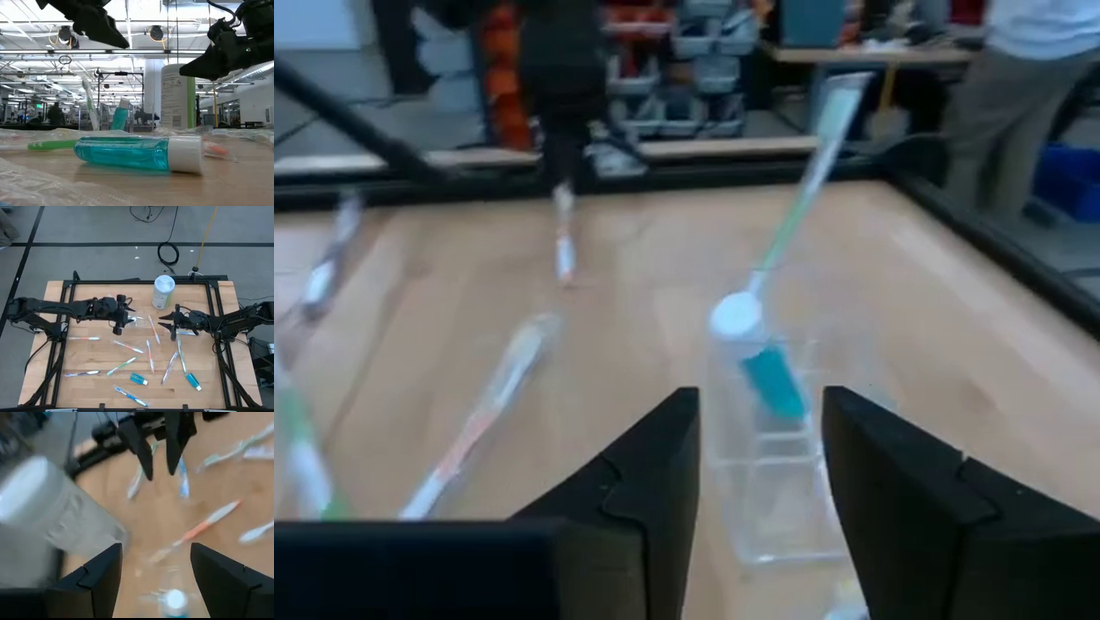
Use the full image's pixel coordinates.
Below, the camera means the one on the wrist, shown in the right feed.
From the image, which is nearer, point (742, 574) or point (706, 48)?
point (742, 574)

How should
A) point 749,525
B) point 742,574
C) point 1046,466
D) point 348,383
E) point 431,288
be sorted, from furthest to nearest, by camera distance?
point 431,288
point 348,383
point 1046,466
point 749,525
point 742,574

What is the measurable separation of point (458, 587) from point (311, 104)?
623 millimetres

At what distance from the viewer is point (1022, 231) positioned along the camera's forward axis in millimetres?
2508

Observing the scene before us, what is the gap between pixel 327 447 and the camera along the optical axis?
11.79 inches

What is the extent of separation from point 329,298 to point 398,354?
0.106 metres

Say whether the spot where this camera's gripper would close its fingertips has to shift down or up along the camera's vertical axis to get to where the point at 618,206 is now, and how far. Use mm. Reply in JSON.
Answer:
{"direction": "up", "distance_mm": 125}

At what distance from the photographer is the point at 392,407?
0.325 meters

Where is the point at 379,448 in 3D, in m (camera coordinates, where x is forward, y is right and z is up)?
(0.298, -0.163, -0.073)

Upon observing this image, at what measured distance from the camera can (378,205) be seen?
575mm

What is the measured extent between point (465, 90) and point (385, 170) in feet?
6.928

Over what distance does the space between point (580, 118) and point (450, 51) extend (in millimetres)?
2166

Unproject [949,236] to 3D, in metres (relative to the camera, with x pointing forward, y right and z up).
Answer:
(0.525, 0.253, 0.070)

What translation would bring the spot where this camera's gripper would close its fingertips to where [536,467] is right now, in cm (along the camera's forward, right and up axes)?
(17.9, -9.2, -6.2)

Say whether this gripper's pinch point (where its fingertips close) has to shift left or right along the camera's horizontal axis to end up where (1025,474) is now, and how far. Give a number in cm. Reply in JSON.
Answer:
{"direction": "right", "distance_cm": 16.1}

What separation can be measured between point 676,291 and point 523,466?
191mm

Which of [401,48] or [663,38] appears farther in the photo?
[401,48]

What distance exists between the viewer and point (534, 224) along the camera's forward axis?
1.776 feet

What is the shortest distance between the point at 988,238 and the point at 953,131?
5.554 ft

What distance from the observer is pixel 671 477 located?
0.071 meters

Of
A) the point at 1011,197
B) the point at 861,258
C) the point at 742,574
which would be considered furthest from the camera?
the point at 1011,197

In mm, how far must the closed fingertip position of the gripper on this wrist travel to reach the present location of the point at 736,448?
197

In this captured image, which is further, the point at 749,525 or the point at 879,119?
the point at 879,119

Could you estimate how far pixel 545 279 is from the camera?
0.451 m

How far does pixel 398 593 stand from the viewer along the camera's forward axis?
0.119 ft

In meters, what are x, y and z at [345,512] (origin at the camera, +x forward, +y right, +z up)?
(0.265, -0.161, -0.095)

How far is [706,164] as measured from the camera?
2.118 ft
